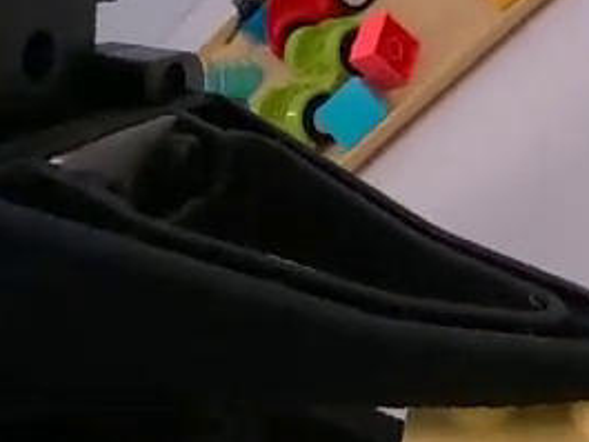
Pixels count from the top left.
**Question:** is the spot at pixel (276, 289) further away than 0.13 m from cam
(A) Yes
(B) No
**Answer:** (B) No

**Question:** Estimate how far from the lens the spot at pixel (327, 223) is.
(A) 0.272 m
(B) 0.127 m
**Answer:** (B) 0.127 m

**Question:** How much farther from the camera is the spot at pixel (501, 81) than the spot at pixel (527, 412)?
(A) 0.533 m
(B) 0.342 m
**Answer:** (B) 0.342 m

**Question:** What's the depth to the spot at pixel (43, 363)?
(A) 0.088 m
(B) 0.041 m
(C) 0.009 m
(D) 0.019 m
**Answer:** (A) 0.088 m

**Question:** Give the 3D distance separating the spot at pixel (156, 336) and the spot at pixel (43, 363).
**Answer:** 0.010 m

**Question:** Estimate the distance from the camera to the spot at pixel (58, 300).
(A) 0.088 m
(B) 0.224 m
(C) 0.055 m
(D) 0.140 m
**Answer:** (A) 0.088 m

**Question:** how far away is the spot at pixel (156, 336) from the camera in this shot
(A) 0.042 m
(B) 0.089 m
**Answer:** (B) 0.089 m

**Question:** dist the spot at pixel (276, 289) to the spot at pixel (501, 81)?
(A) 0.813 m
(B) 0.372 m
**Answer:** (B) 0.372 m

